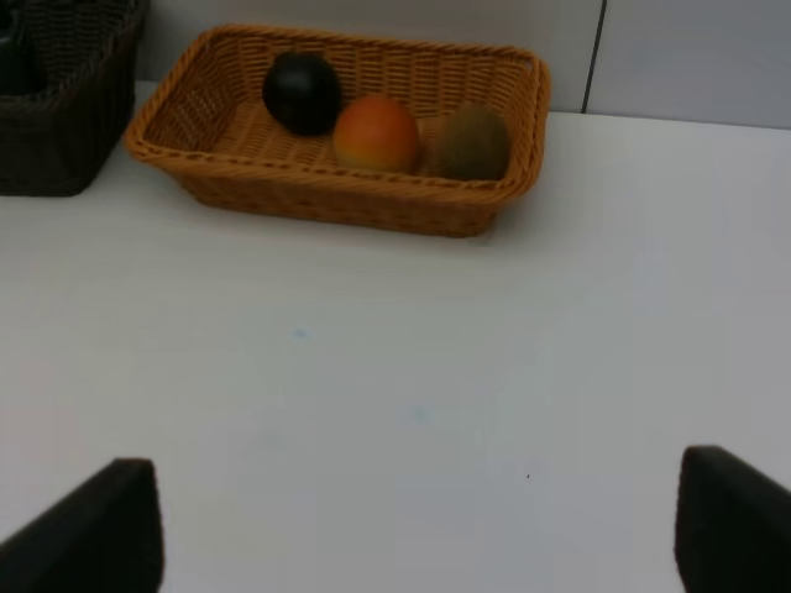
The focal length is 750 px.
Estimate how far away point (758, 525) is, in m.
0.091
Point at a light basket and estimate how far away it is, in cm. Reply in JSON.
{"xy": [346, 198], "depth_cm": 52.5}
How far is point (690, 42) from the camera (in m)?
0.605
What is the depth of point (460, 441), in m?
0.434
